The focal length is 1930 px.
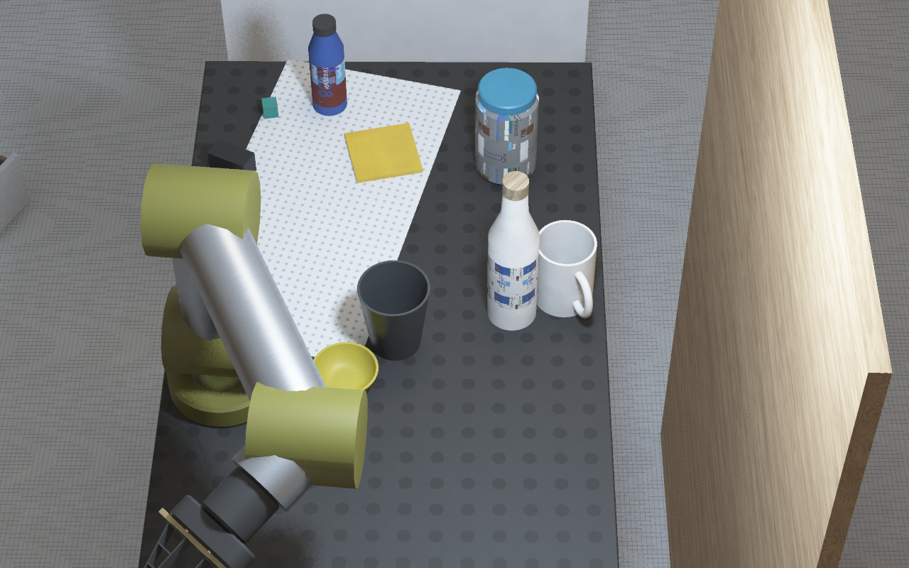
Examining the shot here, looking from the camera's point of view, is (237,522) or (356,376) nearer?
(237,522)

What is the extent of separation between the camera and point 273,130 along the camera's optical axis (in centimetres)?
254.9

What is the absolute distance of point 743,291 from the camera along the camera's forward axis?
2.315m

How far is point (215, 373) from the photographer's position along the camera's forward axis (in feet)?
7.174

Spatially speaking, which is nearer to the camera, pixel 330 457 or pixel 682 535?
pixel 330 457

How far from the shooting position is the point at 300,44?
2939 millimetres

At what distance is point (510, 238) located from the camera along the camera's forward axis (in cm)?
221.4

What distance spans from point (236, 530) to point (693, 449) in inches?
42.51

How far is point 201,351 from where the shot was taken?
2.160 m

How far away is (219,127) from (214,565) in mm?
816

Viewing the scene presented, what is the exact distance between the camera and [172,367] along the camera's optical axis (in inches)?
85.94

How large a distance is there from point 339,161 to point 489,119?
9.02 inches

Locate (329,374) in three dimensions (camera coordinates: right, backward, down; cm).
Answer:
(-14.7, -228.0, 10.7)

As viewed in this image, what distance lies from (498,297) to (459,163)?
0.924 feet

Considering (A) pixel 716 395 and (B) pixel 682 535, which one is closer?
(A) pixel 716 395

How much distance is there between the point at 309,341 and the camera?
7.606 ft

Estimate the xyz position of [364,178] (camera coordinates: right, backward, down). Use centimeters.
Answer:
(-11.5, -248.3, -13.5)
